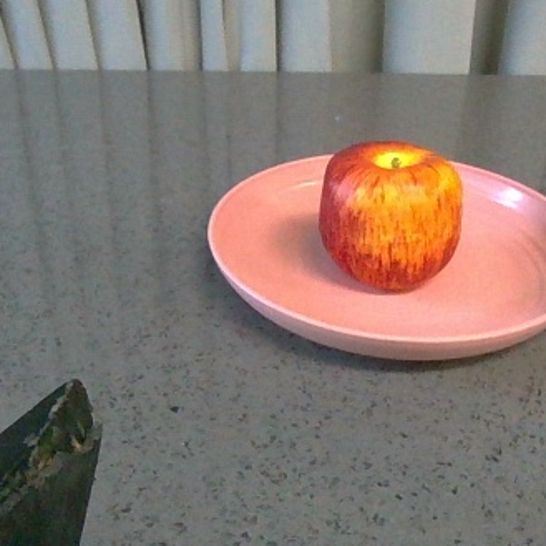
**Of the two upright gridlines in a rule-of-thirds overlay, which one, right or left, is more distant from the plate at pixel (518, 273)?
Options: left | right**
left

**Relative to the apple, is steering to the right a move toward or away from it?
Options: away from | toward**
toward

